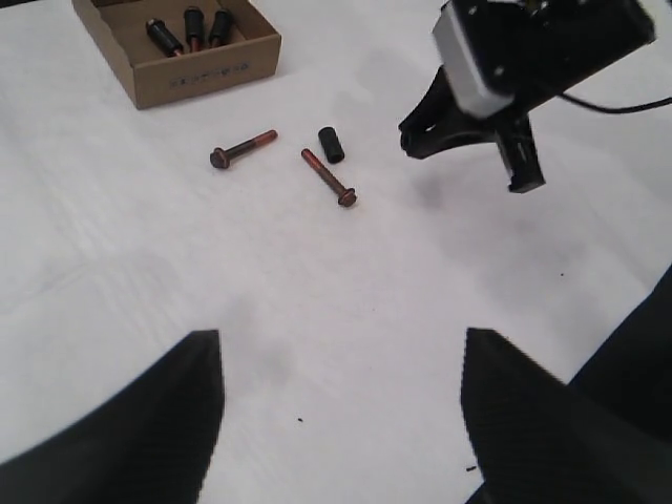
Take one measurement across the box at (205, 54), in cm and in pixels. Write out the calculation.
Actual size ~ 16.7 cm
Edges: (103, 54), (278, 54)
Size in the image = 278 - 103 = 175 px
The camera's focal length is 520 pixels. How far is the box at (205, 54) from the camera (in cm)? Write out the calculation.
Depth = focal length * actual size / size in the image = 520 * 16.7 / 175 = 49.6 cm
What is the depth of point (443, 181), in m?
0.548
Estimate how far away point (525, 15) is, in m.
0.327
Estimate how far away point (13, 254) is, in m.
0.399
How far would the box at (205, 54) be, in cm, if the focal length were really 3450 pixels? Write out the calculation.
Depth = focal length * actual size / size in the image = 3450 * 16.7 / 175 = 329.2 cm
